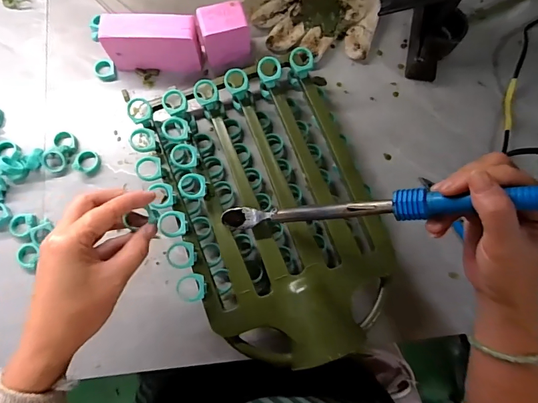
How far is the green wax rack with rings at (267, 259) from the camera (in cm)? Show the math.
Edge pixels: (220, 76), (321, 364)
Real size ≈ 33.4 cm
Size in the image = √((321 - 220)² + (364 - 76)²) = 305 px
Focal length ≈ 390 px
Distance from the camera = focal length × real size / size in the image = 390 × 33.4 / 305 = 42.7 cm
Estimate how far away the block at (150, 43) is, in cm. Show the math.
Edge pixels: (98, 40), (199, 42)
Real size ≈ 12.1 cm
Size in the image = √((199 - 98)² + (42 - 40)²) = 101 px
Distance from the camera = focal length × real size / size in the image = 390 × 12.1 / 101 = 46.7 cm
